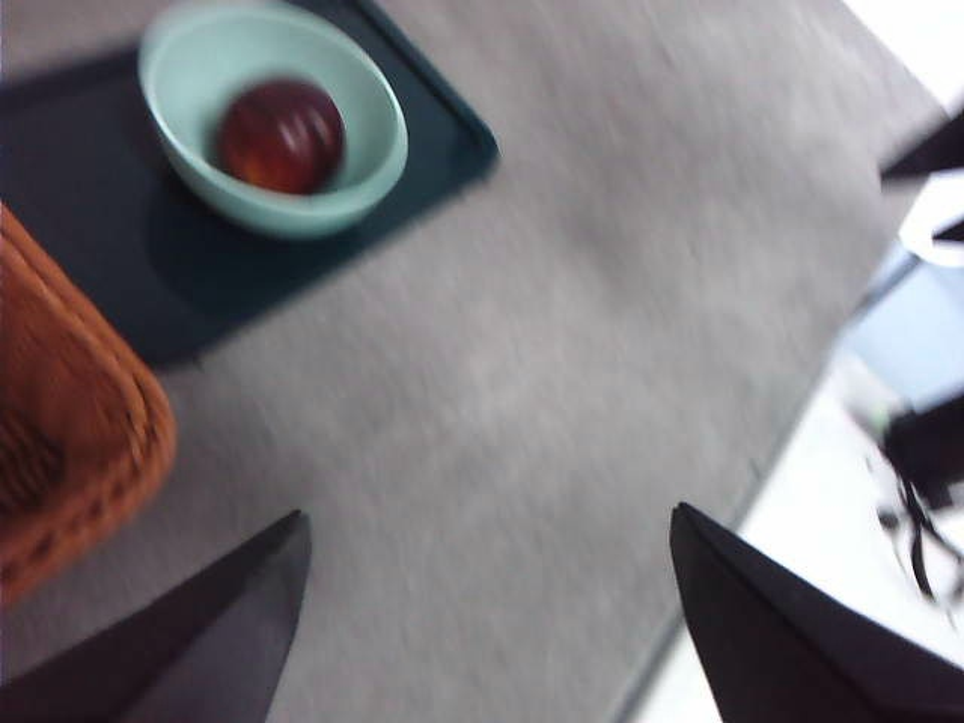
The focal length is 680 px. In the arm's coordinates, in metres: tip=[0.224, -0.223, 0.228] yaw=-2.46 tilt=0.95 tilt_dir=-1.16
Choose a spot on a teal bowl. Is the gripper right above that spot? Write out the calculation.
Teal bowl: at (205, 53)
Spot straight below the gripper: (324, 672)
Error right in the image ≈ -0.105 m
Error up in the image ≈ 0.277 m
Image right, in the arm's axes = (cos(yaw), sin(yaw)) = (cos(-2.46), sin(-2.46)) = (-0.777, -0.630)
Image up, in the arm's axes = (-sin(yaw), cos(yaw)) = (0.630, -0.777)
Move = error right × image right + error up × image up = -0.105 × (-0.777, -0.630) + 0.277 × (0.630, -0.777) = (0.256, -0.149) m
Target = tip + move = (0.224, -0.223) + (0.256, -0.149) = (0.480, -0.372) m
Length of the move = √(0.256² + (-0.149)²) = 0.296 m
Lined up (within 0.02 m)? 0.296 ≥ 0.02, so no
